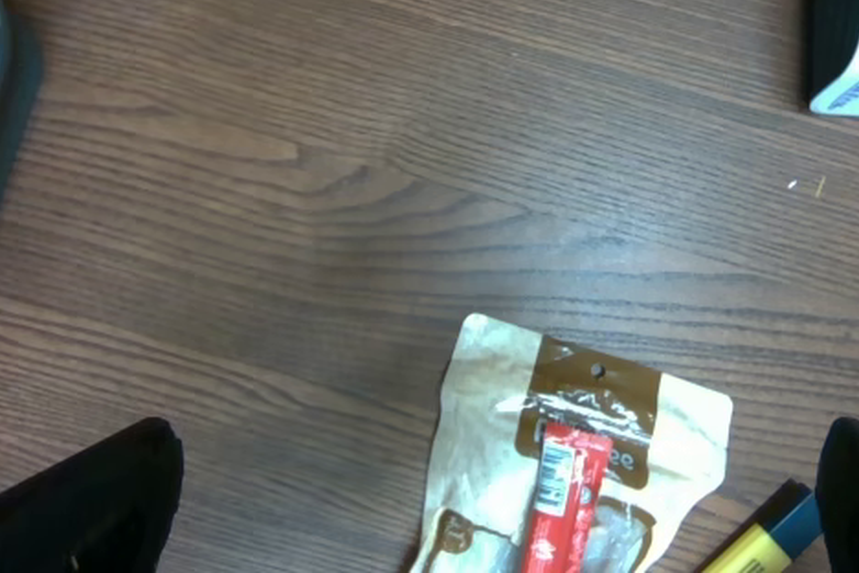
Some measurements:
If we only count the gripper's forward direction, how far is the snack bag at column 527, row 381 from the fingertips?
Options: 0.302 meters | 0.181 meters
0.181 meters
Operator question: how far should I jog the arm left/right and up/down to center on the highlighter?
Options: 0.156 meters to the left, 0.201 meters up | 0.156 meters to the right, 0.201 meters up | 0.156 meters to the right, 0.201 meters down | 0.156 meters to the left, 0.201 meters down
0.156 meters to the right, 0.201 meters down
For the snack bag at column 527, row 381, what's the left/right correction for the gripper?
0.019 meters to the right.
Would moving the gripper 0.07 meters in its pointing direction leave it still before the highlighter?
Options: Yes | No
Yes
